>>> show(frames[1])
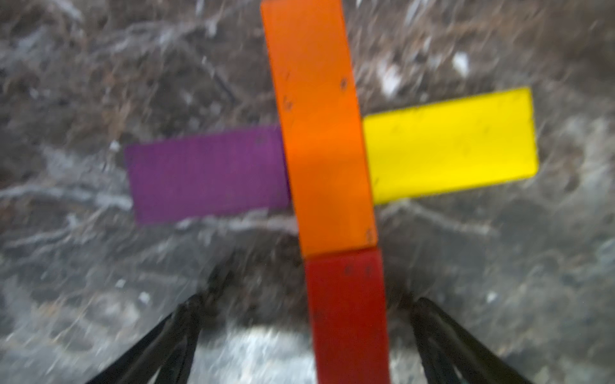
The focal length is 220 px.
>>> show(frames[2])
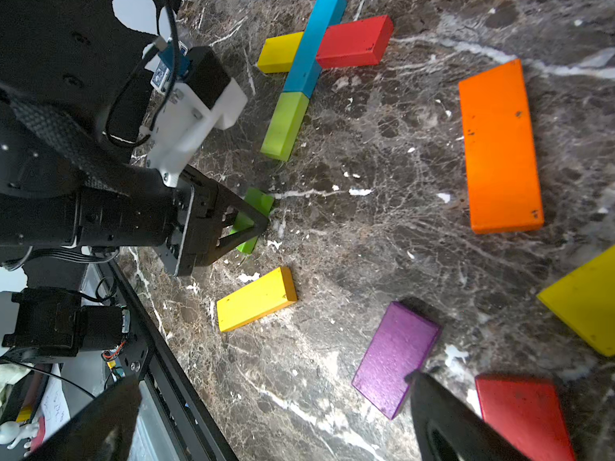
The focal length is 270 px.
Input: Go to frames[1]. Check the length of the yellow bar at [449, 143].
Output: Around 2.4 in, longest side.
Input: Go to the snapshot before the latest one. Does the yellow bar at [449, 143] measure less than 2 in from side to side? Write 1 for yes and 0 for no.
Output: 1
